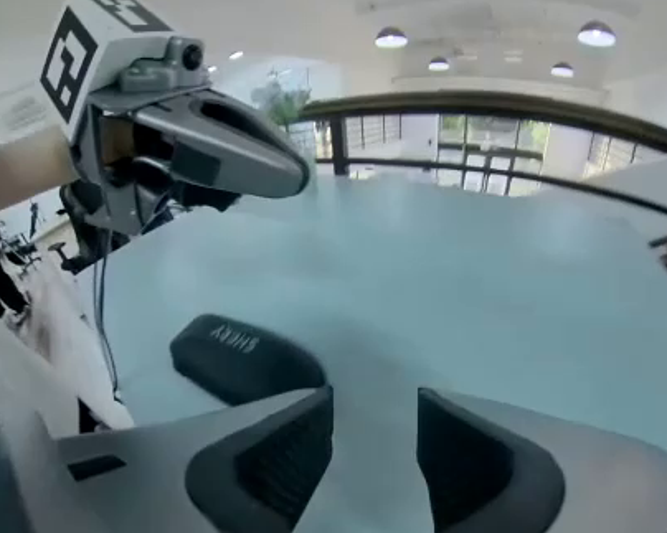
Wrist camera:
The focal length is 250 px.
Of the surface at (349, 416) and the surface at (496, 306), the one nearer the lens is the surface at (349, 416).
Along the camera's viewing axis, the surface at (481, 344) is 21.9 cm out.
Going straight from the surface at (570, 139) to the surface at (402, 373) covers 781.6 cm.
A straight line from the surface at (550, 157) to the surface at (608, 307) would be 761.3 cm long.
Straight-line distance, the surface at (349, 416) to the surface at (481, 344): 14.9 cm.
